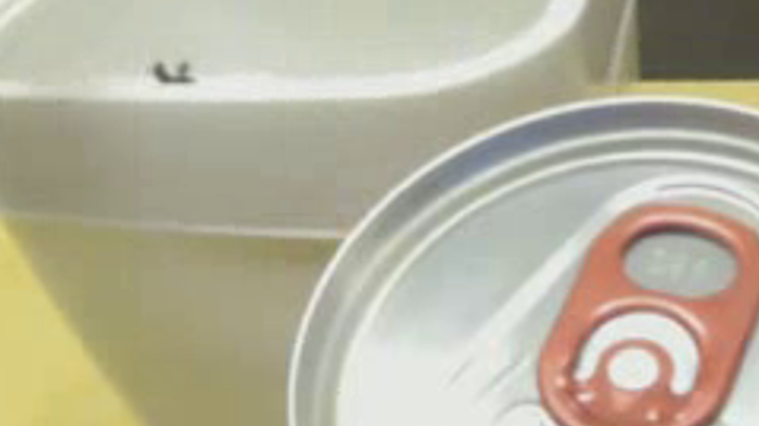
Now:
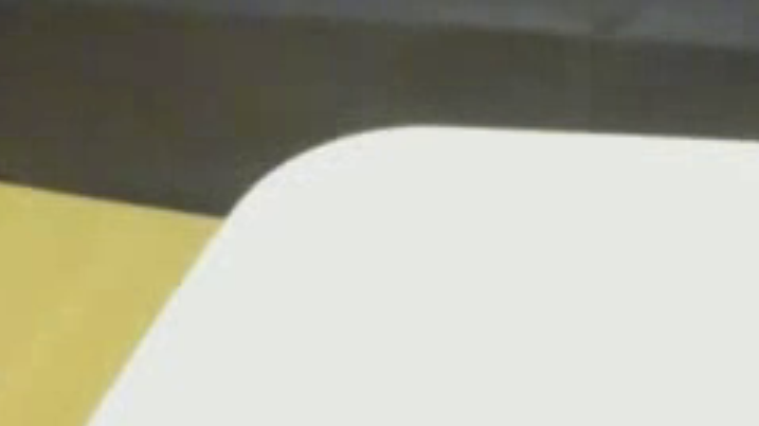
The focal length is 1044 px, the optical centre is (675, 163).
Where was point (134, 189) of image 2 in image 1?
hidden
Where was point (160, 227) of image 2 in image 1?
hidden
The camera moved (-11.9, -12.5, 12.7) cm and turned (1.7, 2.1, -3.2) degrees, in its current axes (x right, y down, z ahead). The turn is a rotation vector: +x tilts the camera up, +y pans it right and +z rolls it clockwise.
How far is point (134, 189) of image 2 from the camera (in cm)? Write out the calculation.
Match in image 1: hidden, so can't triangulate
Depth by eye ≈ 67.4 cm
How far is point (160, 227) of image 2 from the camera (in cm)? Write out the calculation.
Match in image 1: hidden, so can't triangulate
Depth by eye ≈ 65.2 cm
